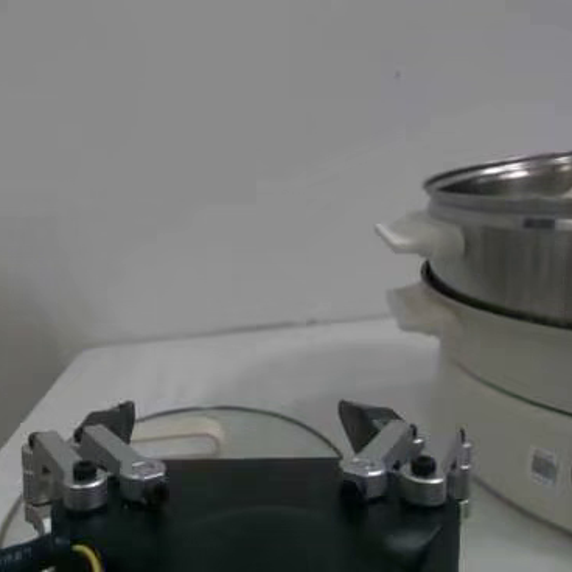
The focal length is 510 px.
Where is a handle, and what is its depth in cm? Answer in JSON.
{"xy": [418, 235], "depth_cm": 34.6}
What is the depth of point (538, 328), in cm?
29.1
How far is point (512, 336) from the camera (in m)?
0.31
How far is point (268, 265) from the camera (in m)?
0.73
